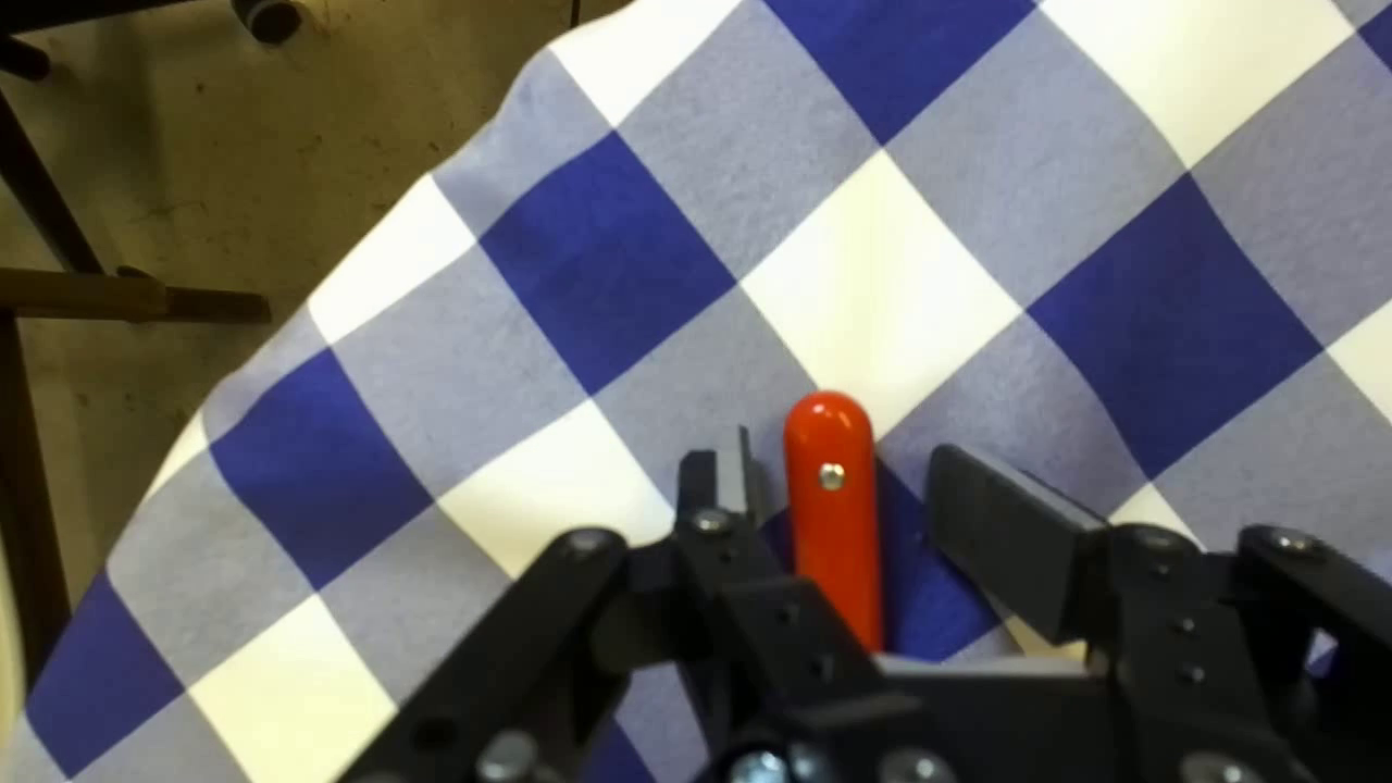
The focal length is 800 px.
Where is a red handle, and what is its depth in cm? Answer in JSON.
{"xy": [829, 436], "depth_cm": 15.2}
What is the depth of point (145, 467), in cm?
103.9
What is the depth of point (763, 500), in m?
0.166
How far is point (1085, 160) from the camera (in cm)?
15.6
